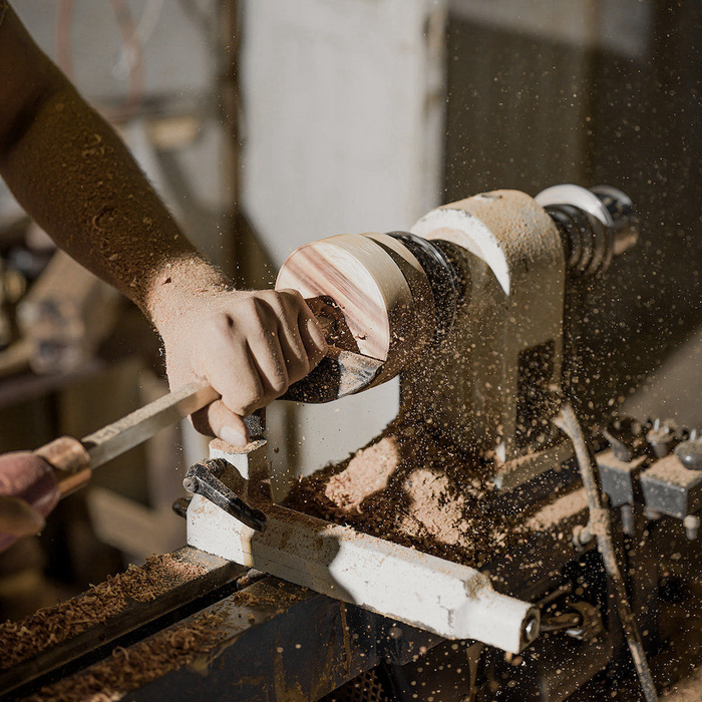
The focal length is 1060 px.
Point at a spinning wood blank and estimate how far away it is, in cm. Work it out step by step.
Pixel: (366, 296)
Endpoints: (302, 246), (426, 342)
Size in pixels = √((426 − 302)² + (342 − 246)²) = 157 px
True size ≈ 10.2 cm
Depth = focal length × true size / size in pixels = 1060 × 10.2 / 157 = 68.9 cm
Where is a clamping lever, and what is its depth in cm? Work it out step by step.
Pixel: (221, 492)
Endpoints: (191, 465), (263, 529)
Size in pixels = √((263 − 191)² + (529 − 465)²) = 96 px
True size ≈ 5.9 cm
Depth = focal length × true size / size in pixels = 1060 × 5.9 / 96 = 65.1 cm
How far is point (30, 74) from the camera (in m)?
0.809
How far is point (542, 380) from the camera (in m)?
0.813
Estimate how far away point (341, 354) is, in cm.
68.3
